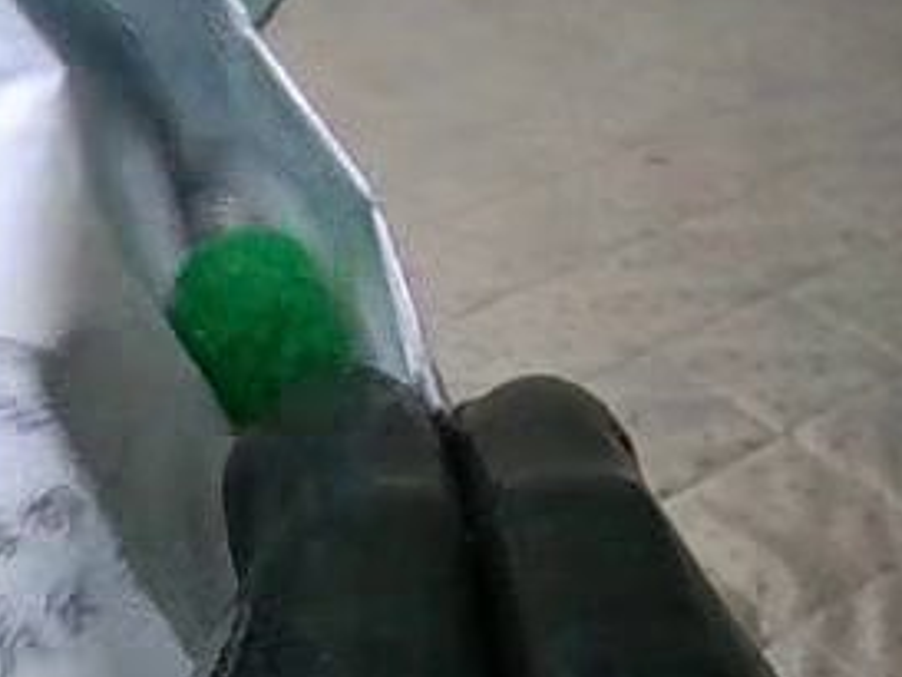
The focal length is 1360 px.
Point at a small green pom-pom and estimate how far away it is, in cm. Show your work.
Pixel: (256, 308)
Edges: (192, 357), (323, 274)
Apparent size = sqrt((323 - 192)^2 + (357 - 274)^2) = 155 px
Real size ≈ 1.4 cm
Distance = focal length * real size / apparent size = 1360 * 1.4 / 155 = 12.3 cm
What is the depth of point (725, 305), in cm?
75.9
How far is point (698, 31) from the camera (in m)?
1.035
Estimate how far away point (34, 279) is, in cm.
10.4
